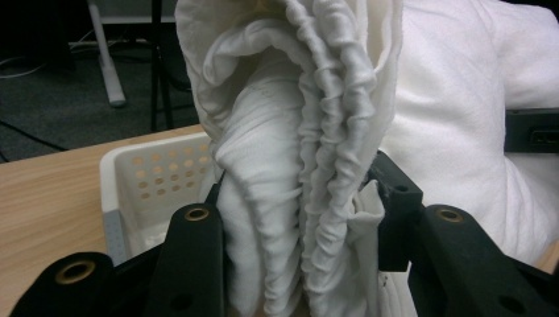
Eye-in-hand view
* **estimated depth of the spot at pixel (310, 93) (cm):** 7
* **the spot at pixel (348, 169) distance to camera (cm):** 7
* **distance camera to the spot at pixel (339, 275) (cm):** 8
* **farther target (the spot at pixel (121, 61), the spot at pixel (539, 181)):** spot at pixel (121, 61)
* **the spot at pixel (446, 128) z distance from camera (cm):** 13
